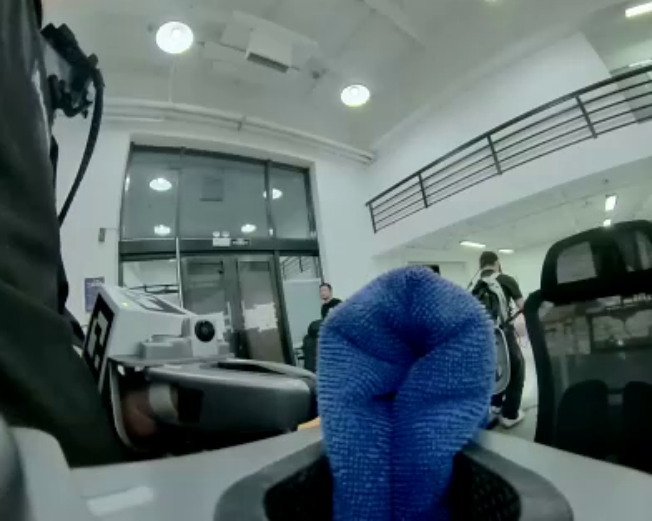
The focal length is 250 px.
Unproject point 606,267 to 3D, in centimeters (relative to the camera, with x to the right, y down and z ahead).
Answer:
(65.1, -1.1, 36.0)

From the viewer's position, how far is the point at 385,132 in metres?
5.62

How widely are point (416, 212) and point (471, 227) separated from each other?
1115 mm

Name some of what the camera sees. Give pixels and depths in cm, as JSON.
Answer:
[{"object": "folded blue cloth", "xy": [395, 382], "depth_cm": 6.9}]

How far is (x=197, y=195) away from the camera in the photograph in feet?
14.90

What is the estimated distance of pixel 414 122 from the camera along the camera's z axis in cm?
485.0

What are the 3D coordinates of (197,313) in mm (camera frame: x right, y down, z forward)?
(-2079, 786, 3956)

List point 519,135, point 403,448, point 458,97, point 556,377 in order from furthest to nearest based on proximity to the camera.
point 458,97 > point 519,135 > point 556,377 > point 403,448

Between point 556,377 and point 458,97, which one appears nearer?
point 556,377

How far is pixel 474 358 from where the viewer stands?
6.3 cm

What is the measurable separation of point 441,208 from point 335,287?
8.323ft

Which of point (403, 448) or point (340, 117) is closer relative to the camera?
point (403, 448)

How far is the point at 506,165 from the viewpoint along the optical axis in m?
3.17

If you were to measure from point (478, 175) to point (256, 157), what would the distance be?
4233 mm

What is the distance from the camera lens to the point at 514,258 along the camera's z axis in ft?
17.75

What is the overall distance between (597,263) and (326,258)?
4755 mm

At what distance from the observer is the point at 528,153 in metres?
2.88

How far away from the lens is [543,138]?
2.67m
